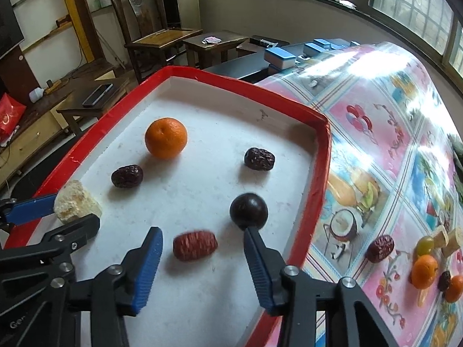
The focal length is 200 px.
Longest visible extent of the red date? Approximately 0.029 m.
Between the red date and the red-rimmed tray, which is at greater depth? The red-rimmed tray is farther.
